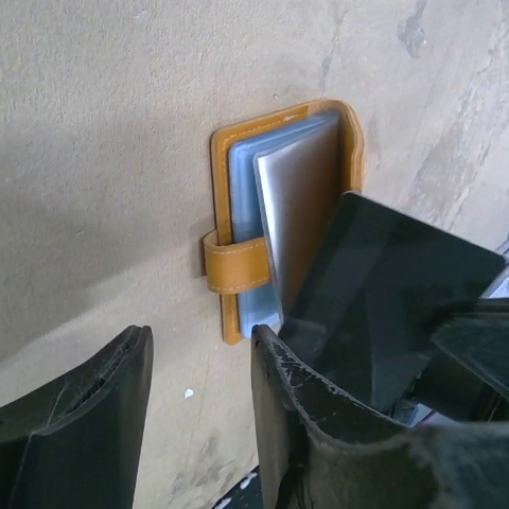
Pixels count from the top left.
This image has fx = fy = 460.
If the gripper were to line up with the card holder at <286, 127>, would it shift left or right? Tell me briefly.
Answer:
right
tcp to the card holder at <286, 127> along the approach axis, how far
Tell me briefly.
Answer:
Around 9.0 centimeters forward.
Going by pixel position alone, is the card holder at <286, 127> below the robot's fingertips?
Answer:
No.
